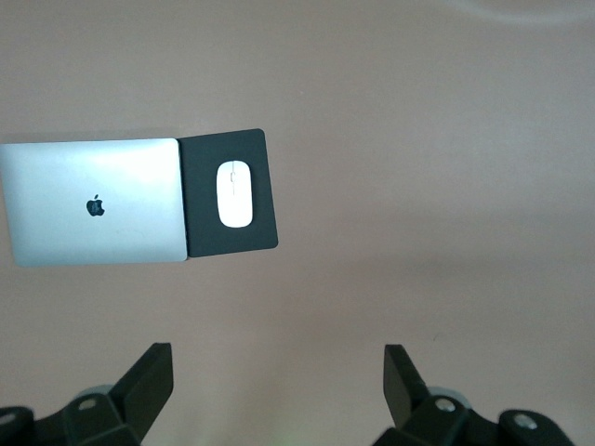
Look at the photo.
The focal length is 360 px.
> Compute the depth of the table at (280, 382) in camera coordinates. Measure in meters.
0.677 meters
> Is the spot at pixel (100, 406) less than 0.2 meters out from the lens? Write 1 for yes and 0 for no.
1
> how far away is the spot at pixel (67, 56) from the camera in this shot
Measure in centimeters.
58.7 centimeters
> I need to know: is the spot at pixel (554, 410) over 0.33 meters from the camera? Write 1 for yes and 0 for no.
1
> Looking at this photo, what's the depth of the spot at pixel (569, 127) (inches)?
24.6 inches
